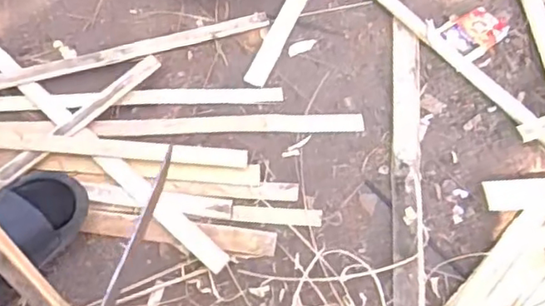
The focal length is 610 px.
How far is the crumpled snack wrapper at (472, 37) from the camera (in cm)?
91.5
